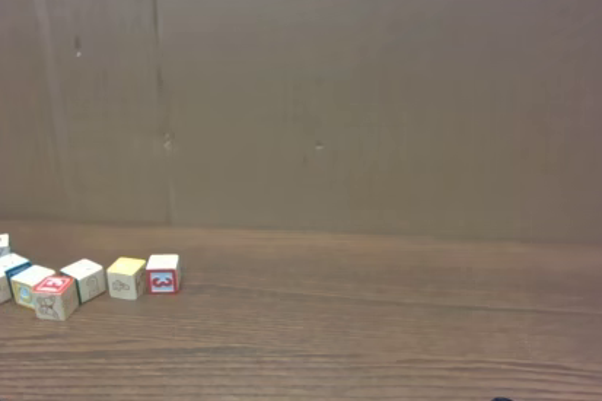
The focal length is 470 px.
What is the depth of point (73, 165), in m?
0.63
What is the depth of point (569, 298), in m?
0.48
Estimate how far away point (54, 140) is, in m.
0.62
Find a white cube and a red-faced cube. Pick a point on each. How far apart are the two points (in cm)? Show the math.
White cube: at (86, 271), depth ≈ 46.6 cm
Red-faced cube: at (54, 292), depth ≈ 43.0 cm
Offset in the image plane ≈ 2.4 cm
Depth offset = 46.6 − 43.0 = 3.6 cm
Straight-line distance = √(offset in the image plane² + depth offset²) = √(2.4² + 3.6²) = 4.3 cm
